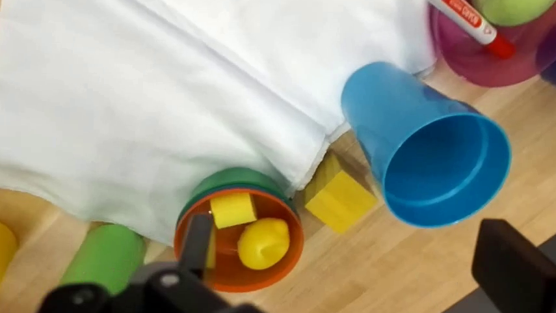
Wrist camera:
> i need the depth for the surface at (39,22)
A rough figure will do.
The photo places the surface at (39,22) at a depth of 396 mm.
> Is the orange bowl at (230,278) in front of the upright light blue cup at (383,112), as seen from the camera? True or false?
false
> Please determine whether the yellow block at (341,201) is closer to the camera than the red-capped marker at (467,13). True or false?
false
